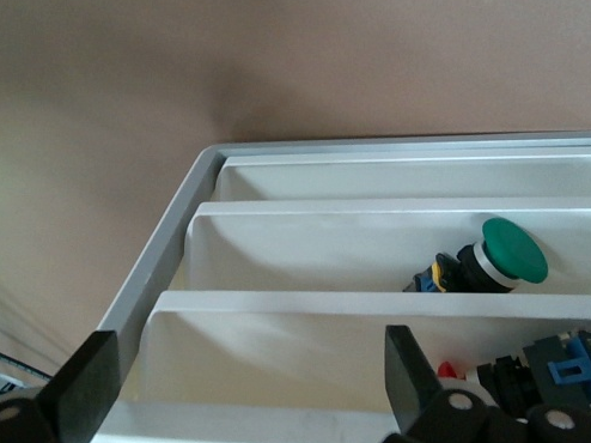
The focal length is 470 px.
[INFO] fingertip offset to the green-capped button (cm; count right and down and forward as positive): (+12.5, -1.4, +6.8)
